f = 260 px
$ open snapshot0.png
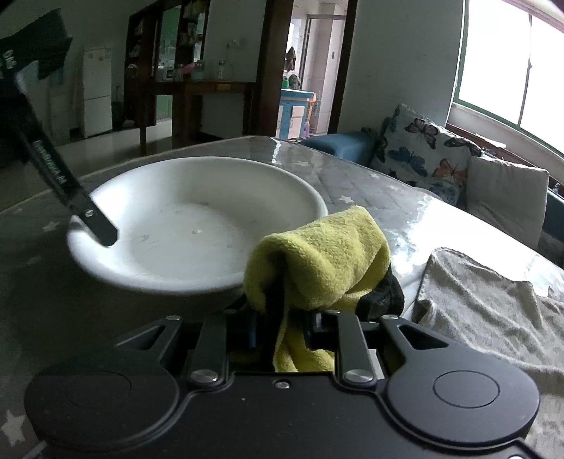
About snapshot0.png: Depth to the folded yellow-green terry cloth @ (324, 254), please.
0.4 ft
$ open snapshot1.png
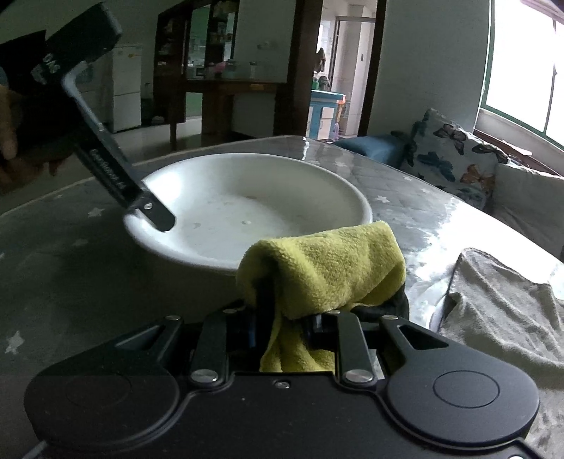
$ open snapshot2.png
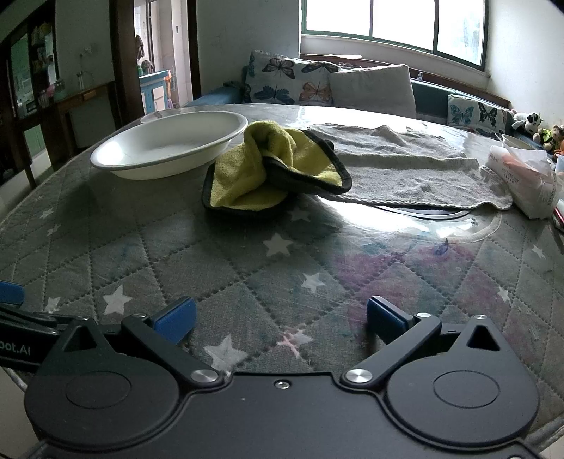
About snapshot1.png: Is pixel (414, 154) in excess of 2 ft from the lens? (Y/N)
Y
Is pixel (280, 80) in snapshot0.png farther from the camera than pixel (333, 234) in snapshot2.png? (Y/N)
Y
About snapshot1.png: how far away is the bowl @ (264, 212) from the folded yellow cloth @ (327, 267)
0.6 ft
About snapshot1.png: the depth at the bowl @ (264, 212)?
0.9 ft
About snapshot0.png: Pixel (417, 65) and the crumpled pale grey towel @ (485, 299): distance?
5.8 ft
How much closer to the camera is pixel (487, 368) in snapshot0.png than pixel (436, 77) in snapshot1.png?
4.1 ft
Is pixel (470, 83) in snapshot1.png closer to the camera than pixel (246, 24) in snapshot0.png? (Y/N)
Y
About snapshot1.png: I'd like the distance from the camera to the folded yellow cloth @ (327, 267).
0.4 ft
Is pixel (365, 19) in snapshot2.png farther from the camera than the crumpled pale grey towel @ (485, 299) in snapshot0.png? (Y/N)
Y
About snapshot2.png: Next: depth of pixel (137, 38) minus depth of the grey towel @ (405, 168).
6.7 ft
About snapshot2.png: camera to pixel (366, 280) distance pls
0.6 ft
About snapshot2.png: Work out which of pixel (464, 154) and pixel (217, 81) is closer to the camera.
Pixel (464, 154)
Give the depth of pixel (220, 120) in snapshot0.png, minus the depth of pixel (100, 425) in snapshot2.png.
7.9 ft
